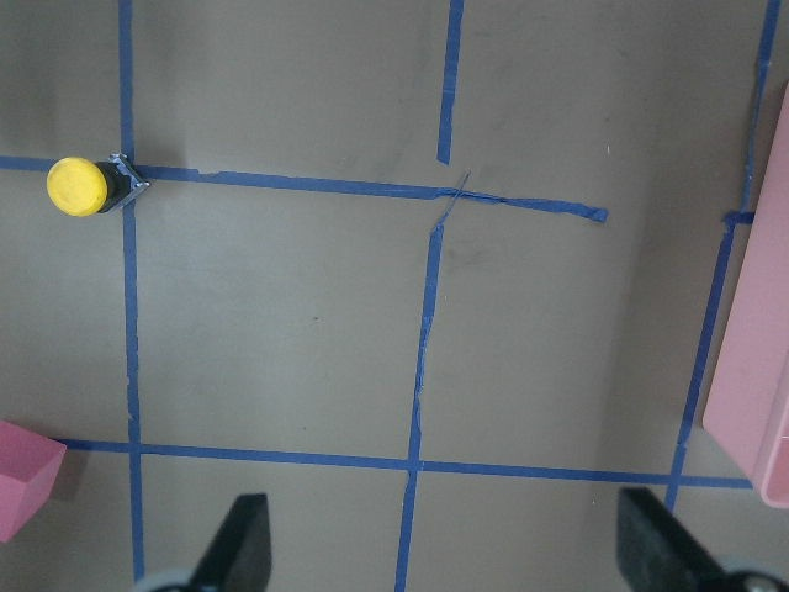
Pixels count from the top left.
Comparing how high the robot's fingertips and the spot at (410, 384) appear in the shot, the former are lower.
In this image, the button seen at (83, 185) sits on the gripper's left.
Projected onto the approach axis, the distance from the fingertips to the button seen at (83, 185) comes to 22.0 cm.
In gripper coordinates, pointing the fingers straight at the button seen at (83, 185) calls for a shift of 21.8 cm to the left and 10.8 cm up.
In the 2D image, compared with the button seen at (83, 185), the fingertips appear lower.
